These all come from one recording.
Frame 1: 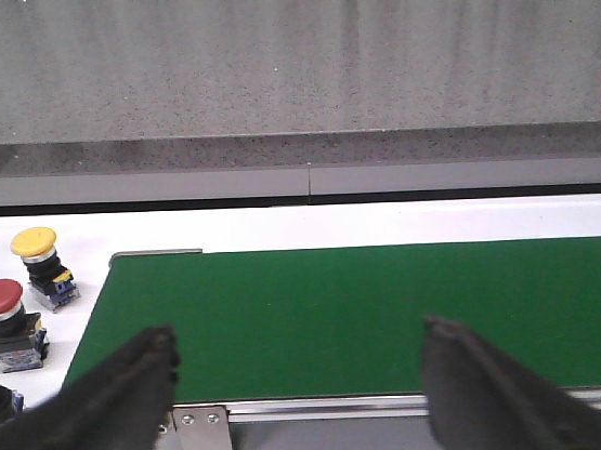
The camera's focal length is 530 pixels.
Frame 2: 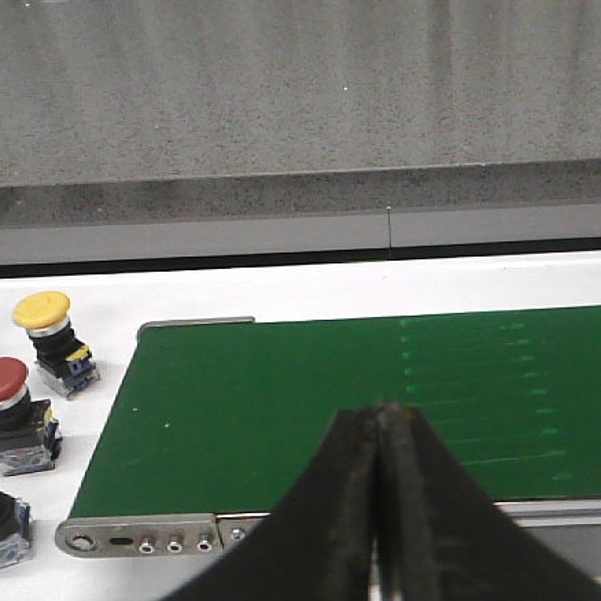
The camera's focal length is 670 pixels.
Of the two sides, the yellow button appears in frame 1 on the left.
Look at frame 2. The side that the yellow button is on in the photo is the left.
